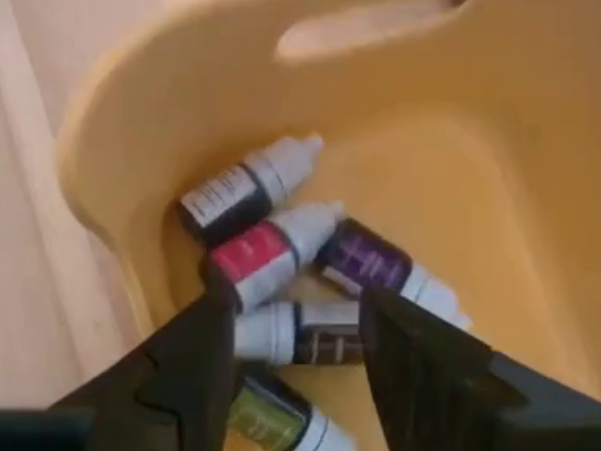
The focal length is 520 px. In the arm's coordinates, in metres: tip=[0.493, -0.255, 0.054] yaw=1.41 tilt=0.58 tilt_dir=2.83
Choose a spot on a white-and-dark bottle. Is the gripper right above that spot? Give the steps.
White-and-dark bottle: at (291, 331)
Spot straight below the gripper: (268, 323)
Offset right in the picture ≈ 0.006 m
Offset up in the picture ≈ -0.002 m
Picture right, in the arm's axes = (cos(yaw), sin(yaw)) = (cos(1.41), sin(1.41)) = (0.160, 0.987)
Picture up, in the arm's axes = (-sin(yaw), cos(yaw)) = (-0.987, 0.160)
Move = offset right × picture right + offset up × picture up = 0.006 × (0.160, 0.987) + (-0.002) × (-0.987, 0.160) = (0.003, 0.006) m
Goal = tip + move = (0.493, -0.255) + (0.003, 0.006) = (0.496, -0.249) m
Distance to move = √(0.003² + 0.006²) = 0.007 m
Lined up (within 0.02 m)? 0.007 < 0.02, so yes
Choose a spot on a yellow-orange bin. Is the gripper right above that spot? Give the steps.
Yellow-orange bin: at (560, 185)
Spot straight below the gripper: (268, 323)
Offset right in the picture ≈ 0.089 m
Offset up in the picture ≈ 0.042 m
Picture right, in the arm's axes = (cos(yaw), sin(yaw)) = (cos(1.41), sin(1.41)) = (0.160, 0.987)
Picture up, in the arm's axes = (-sin(yaw), cos(yaw)) = (-0.987, 0.160)
Move = offset right × picture right + offset up × picture up = 0.089 × (0.160, 0.987) + 0.042 × (-0.987, 0.160) = (-0.027, 0.095) m
Goal = tip + move = (0.493, -0.255) + (-0.027, 0.095) = (0.466, -0.160) m
Distance to move = √((-0.027)² + 0.095²) = 0.099 m
Lined up (within 0.02 m)? 0.099 ≥ 0.02, so no
